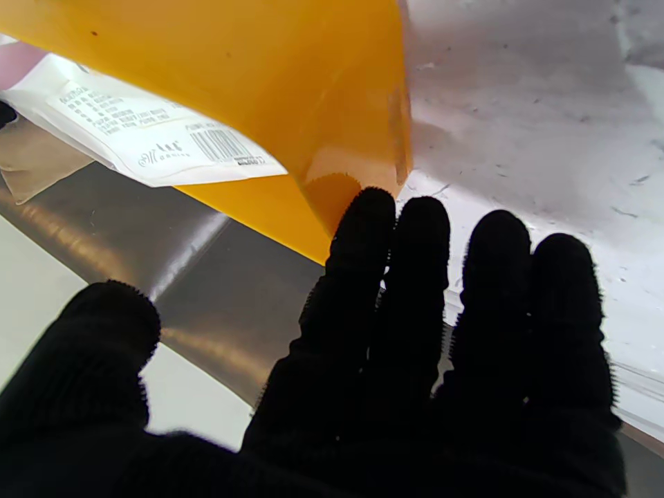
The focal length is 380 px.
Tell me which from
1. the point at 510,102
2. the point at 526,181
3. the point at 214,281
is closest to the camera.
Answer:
the point at 510,102

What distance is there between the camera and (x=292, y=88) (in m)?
0.100

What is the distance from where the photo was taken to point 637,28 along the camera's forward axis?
3.11 inches

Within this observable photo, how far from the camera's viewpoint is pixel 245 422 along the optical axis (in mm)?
402

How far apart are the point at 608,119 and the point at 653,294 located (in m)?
0.102

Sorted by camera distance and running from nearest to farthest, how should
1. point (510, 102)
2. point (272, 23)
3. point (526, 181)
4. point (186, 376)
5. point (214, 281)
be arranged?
point (272, 23), point (510, 102), point (526, 181), point (186, 376), point (214, 281)

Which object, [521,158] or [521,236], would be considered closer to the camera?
[521,236]

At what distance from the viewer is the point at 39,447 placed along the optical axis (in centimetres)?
7.0

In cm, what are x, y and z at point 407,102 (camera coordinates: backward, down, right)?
(-14.1, -5.5, 2.9)

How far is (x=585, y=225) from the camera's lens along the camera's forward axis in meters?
0.144

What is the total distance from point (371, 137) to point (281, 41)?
1.87 inches

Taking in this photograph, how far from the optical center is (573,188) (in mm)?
131

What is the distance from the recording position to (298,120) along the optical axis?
0.102 metres

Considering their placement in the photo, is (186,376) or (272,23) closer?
(272,23)

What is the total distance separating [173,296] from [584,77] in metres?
0.460

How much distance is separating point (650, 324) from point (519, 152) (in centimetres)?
12.6

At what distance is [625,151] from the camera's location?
0.106 m

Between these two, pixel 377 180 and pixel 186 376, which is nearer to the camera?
pixel 377 180

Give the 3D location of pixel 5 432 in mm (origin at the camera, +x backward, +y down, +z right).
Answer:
(-73, 34, -60)

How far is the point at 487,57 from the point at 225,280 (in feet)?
1.342

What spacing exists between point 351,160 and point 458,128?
45 mm

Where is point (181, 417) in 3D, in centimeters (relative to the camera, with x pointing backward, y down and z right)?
(-41.0, 17.9, -15.8)

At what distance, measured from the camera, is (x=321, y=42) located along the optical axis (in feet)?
0.318
